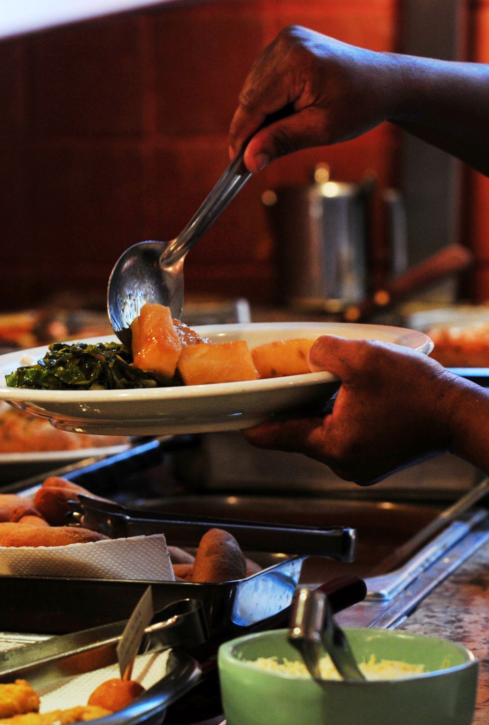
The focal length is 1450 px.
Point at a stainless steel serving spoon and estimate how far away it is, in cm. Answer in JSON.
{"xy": [170, 257], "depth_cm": 117.0}
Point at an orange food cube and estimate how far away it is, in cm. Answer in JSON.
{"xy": [216, 363], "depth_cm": 99.0}
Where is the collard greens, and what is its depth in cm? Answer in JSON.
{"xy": [86, 369], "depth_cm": 102.3}
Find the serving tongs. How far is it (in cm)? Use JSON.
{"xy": [198, 526], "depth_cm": 113.3}
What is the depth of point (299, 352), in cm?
100.8
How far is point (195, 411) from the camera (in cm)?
95.2
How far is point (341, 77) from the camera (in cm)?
112.9
